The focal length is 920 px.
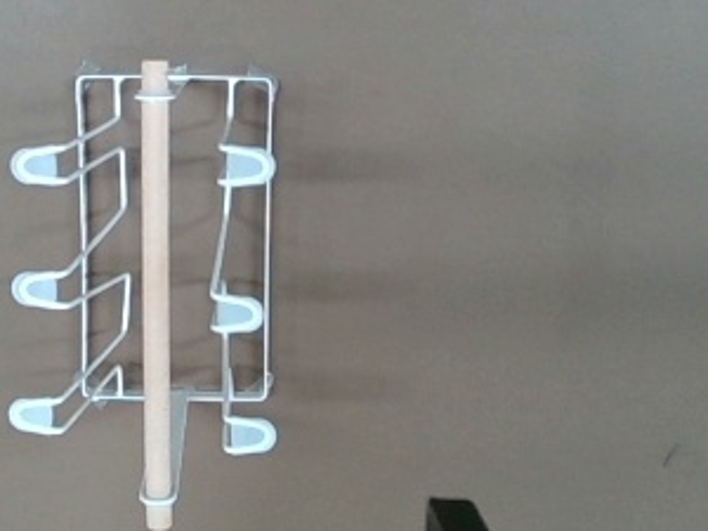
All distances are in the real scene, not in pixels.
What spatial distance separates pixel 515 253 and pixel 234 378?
0.22m

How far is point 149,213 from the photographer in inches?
17.63

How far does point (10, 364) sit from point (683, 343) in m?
0.48

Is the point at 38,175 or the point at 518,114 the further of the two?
the point at 518,114

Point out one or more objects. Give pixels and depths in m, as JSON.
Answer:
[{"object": "cup holder", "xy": [152, 279], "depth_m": 0.457}]

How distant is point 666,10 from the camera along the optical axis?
63.6cm

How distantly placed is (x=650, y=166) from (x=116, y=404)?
410mm

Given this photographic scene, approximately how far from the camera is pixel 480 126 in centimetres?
63.9

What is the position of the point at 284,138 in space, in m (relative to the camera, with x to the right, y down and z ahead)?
(-0.048, -0.088, 0.624)

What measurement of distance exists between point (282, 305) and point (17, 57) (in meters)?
0.25

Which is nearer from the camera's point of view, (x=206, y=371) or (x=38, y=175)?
(x=38, y=175)

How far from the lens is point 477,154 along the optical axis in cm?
64.4

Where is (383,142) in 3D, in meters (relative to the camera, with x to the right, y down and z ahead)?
(0.019, -0.085, 0.633)

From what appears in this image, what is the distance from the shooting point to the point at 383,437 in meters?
0.69

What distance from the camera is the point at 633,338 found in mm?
690

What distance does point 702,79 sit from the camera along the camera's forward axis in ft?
2.13

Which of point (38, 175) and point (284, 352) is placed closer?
point (38, 175)

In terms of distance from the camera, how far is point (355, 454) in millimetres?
686
